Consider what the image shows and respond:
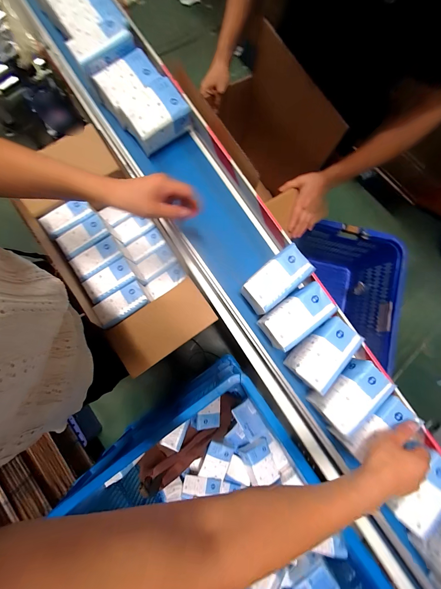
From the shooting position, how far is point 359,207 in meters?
1.305

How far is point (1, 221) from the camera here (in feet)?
1.760

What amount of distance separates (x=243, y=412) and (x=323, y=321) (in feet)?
1.805

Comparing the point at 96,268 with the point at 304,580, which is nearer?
the point at 96,268

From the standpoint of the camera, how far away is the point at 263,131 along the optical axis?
72.4 centimetres

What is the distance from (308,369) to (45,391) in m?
0.396

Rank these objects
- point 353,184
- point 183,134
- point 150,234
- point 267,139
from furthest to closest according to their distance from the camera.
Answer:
1. point 353,184
2. point 267,139
3. point 150,234
4. point 183,134

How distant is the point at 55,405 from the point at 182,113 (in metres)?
0.569

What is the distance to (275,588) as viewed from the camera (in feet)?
2.301

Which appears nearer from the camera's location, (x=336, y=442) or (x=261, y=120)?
(x=336, y=442)

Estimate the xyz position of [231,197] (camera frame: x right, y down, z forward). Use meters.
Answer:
(0.026, -0.219, 0.528)

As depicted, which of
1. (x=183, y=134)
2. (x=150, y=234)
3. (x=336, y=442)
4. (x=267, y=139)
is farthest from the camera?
(x=267, y=139)

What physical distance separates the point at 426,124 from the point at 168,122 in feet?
1.600

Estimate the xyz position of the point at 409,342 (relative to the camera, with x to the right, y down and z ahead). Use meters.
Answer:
(1.002, 0.255, 1.237)

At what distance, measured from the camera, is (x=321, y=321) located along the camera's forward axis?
1.316 ft

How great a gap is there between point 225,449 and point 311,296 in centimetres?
66.0

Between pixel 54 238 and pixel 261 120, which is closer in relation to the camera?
pixel 54 238

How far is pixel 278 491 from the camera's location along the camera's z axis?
11.38 inches

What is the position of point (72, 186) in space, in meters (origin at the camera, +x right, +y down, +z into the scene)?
(-0.206, -0.150, 0.324)

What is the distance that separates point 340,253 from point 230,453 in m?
1.033

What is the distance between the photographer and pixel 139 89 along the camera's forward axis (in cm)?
46.1

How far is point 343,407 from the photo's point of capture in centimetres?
38.3

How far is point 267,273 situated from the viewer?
40.6cm
